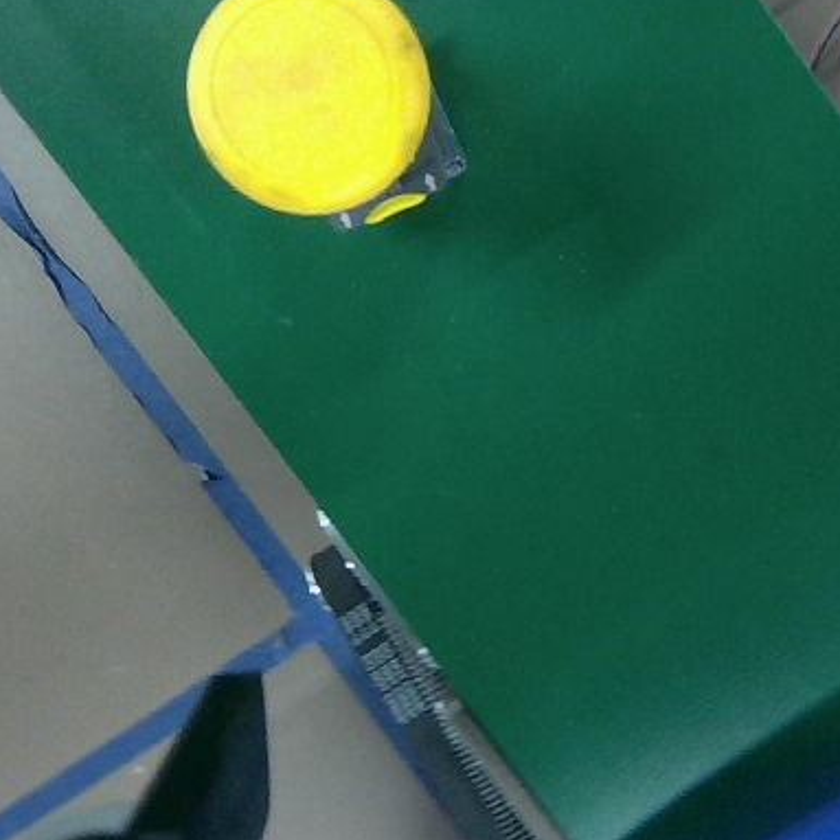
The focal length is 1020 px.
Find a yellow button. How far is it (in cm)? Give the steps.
Pixel: (305, 71)
Opposite edges: (187, 91), (428, 91)
Span in pixels = 428 - 187 = 241 px
True span: about 3.9 cm
Depth = focal length * true span / span in pixels = 1020 * 3.9 / 241 = 16.5 cm
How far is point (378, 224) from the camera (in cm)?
23.2
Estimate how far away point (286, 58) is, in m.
0.16
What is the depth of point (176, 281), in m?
0.23
